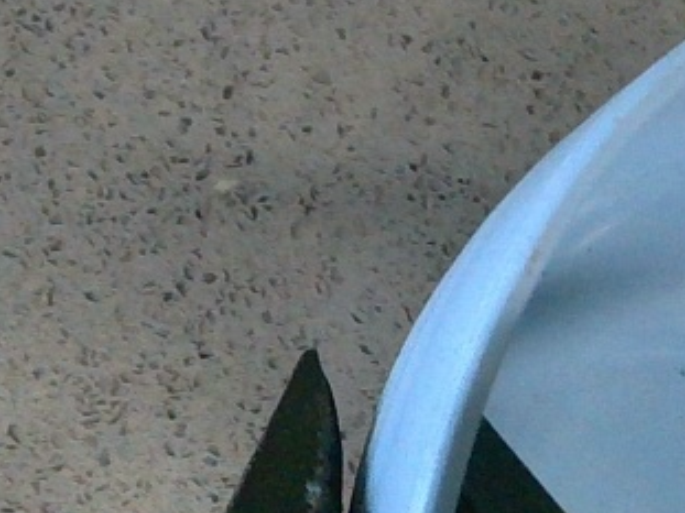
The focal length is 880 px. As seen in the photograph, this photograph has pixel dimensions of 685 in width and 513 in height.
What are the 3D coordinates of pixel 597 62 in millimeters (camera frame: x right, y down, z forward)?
(56, -42, 194)

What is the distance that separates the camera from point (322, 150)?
18.5 cm

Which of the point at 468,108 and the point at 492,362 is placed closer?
the point at 492,362

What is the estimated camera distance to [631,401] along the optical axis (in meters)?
0.14

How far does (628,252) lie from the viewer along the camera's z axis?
0.411 feet

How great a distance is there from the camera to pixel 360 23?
0.19 metres

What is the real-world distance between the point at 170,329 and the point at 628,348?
0.09 m

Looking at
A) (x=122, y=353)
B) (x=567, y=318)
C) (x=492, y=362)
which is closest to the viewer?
(x=492, y=362)

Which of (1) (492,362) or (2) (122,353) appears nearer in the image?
(1) (492,362)

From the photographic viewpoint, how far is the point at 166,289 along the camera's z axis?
0.586 ft

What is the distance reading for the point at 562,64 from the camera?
193 mm

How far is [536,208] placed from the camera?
0.258 ft

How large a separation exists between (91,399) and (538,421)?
9.0 cm

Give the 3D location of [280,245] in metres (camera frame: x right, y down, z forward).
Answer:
(-0.013, -0.002, 0.182)

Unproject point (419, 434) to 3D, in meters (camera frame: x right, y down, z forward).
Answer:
(0.006, 0.015, 0.076)

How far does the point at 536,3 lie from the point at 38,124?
111mm

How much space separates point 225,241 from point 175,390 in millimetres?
32

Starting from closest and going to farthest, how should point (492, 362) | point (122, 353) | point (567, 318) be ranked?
1. point (492, 362)
2. point (567, 318)
3. point (122, 353)

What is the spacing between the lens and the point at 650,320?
0.437 feet

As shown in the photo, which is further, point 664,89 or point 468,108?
point 468,108

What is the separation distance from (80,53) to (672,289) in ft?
0.41

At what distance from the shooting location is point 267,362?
0.589 ft
